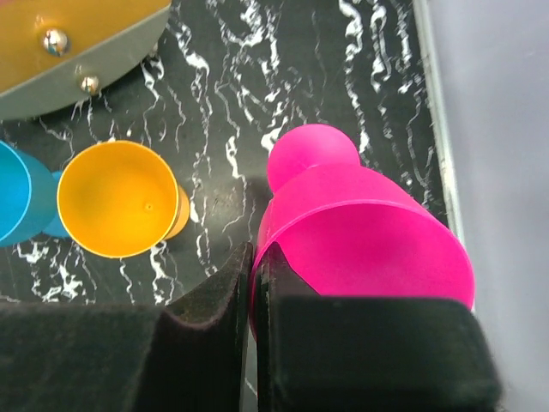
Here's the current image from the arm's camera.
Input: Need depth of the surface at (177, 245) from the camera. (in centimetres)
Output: around 40.3 centimetres
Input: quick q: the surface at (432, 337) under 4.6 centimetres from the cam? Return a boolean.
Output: true
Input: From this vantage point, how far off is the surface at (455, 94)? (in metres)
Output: around 0.486 metres
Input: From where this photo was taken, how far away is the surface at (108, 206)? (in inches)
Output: around 11.7 inches
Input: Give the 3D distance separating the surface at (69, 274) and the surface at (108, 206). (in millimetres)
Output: around 142 millimetres
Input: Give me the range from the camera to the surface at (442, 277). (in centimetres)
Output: around 13.6 centimetres
